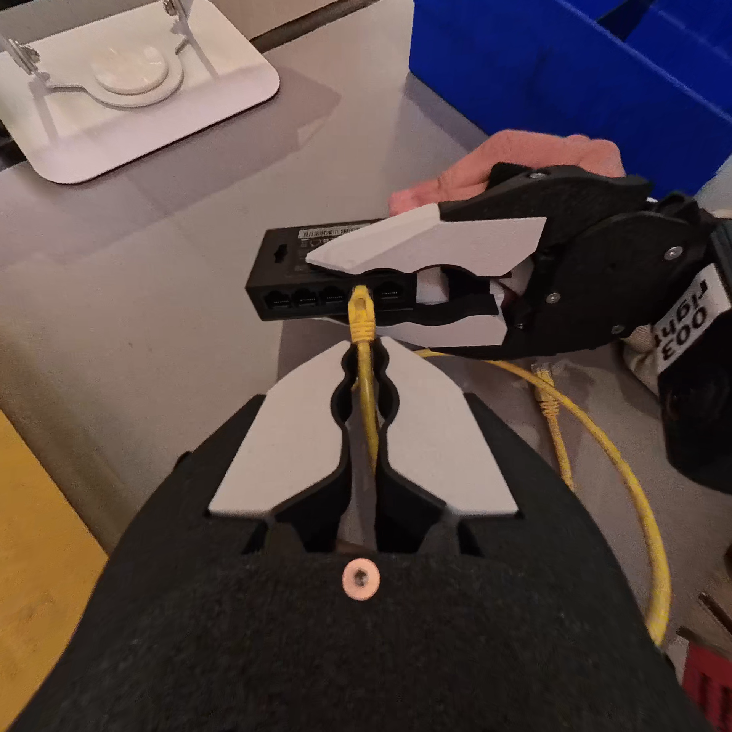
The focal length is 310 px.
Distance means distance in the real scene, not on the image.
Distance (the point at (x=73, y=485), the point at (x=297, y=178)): 28.2 cm
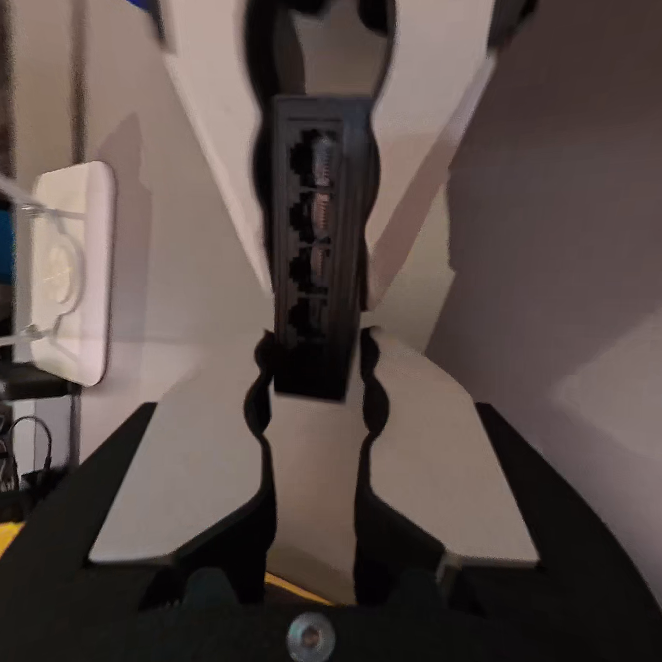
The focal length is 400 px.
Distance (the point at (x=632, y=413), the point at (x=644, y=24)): 16.1 cm
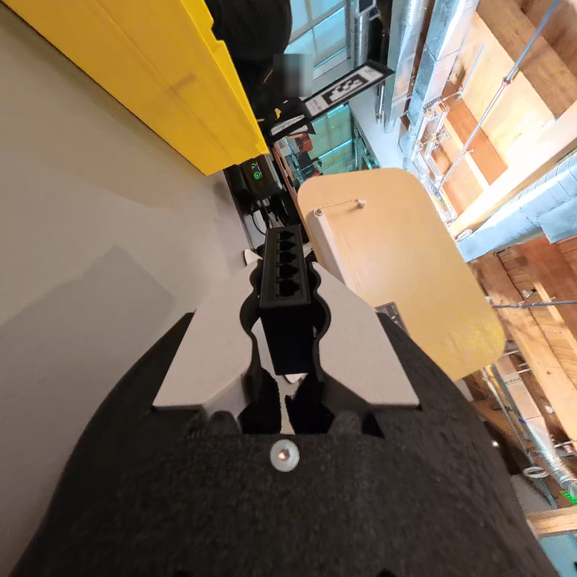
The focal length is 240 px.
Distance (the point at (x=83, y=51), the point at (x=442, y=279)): 46.4 cm
